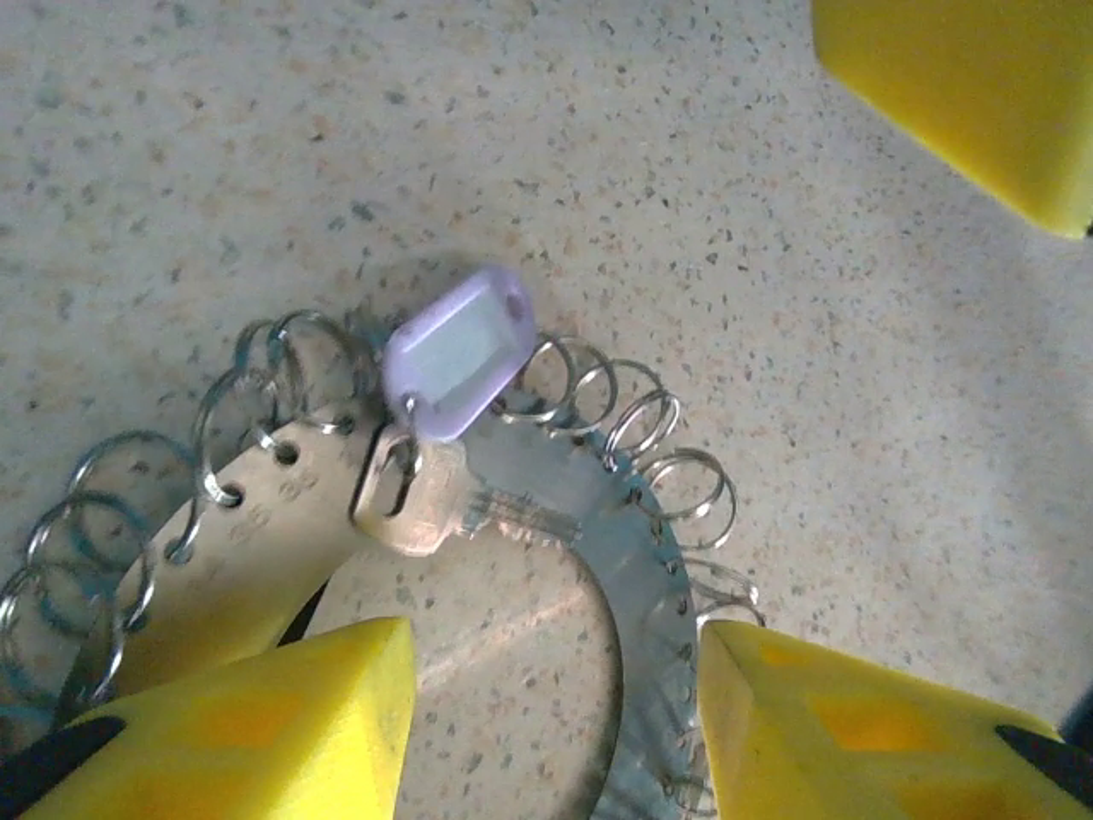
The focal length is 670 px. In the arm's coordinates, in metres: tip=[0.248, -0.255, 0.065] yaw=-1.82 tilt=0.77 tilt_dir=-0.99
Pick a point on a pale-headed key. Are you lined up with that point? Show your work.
Pale-headed key: pixel (434, 499)
Going straight down, the gripper lands at: (417, 587)
Gap right in the picture ≈ 0.001 m
Gap up in the picture ≈ 0.019 m
Picture right, in the arm's axes = (cos(yaw), sin(yaw)) = (cos(-1.82), sin(-1.82)) = (-0.247, -0.969)
Picture up, in the arm's axes = (-sin(yaw), cos(yaw)) = (0.969, -0.247)
Move = gap right × picture right + gap up × picture up = 0.001 × (-0.247, -0.969) + 0.019 × (0.969, -0.247) = (0.018, -0.006) m
Goal = tip + move = (0.248, -0.255) + (0.018, -0.006) = (0.266, -0.261) m
Length of the move = √(0.018² + (-0.006)²) = 0.019 m
Lined up (within 0.02 m)? 0.019 < 0.02, so yes
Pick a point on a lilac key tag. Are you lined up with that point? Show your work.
Lilac key tag: pixel (453, 357)
Going straight down, the gripper lands at: (417, 587)
Gap right in the picture ≈ 0.000 m
Gap up in the picture ≈ 0.046 m
Picture right, in the arm's axes = (cos(yaw), sin(yaw)) = (cos(-1.82), sin(-1.82)) = (-0.247, -0.969)
Picture up, in the arm's axes = (-sin(yaw), cos(yaw)) = (0.969, -0.247)
Move = gap right × picture right + gap up × picture up = 0.000 × (-0.247, -0.969) + 0.046 × (0.969, -0.247) = (0.045, -0.011) m
Goal = tip + move = (0.248, -0.255) + (0.045, -0.011) = (0.293, -0.266) m
Length of the move = √(0.045² + (-0.011)²) = 0.046 m
Lined up (within 0.02 m)? 0.046 ≥ 0.02, so no
